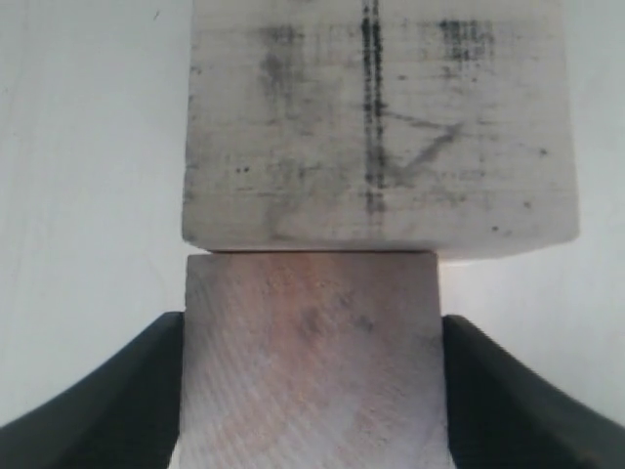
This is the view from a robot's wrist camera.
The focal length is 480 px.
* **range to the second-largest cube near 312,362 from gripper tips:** 2.1 cm
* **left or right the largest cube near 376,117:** right
